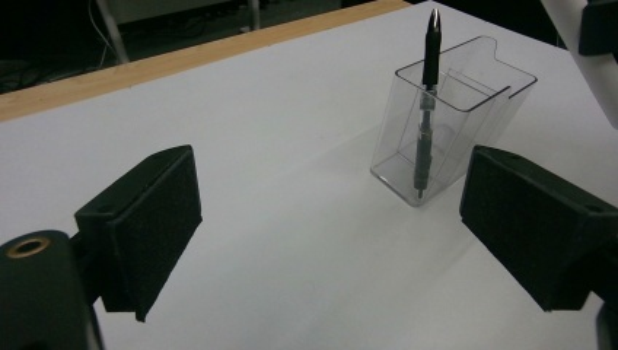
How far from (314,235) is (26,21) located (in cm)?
189.2

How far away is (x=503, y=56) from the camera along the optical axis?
19.31 inches

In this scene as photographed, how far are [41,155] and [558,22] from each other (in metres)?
0.410

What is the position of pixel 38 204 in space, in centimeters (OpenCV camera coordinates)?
(-22.5, 2.5, 26.2)

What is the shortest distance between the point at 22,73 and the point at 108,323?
207.3cm

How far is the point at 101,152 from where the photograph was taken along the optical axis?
0.307m

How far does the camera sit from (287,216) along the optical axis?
0.873 feet

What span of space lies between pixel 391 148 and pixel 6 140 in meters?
0.374

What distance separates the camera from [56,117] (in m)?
0.342

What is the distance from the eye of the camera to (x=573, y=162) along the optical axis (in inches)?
12.91

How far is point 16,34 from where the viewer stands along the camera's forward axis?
4.770ft

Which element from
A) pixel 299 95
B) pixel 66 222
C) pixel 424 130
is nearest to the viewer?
pixel 424 130

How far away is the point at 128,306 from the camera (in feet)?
0.222

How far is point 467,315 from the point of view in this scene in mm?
216

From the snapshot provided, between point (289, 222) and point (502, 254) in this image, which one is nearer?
point (502, 254)

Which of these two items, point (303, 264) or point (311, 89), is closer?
point (303, 264)

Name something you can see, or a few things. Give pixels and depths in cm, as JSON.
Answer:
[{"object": "pen", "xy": [426, 110], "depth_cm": 22.0}, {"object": "holder", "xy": [465, 124], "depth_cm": 21.3}]

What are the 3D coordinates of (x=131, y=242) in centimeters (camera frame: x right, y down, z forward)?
(-3.7, 1.4, 6.5)
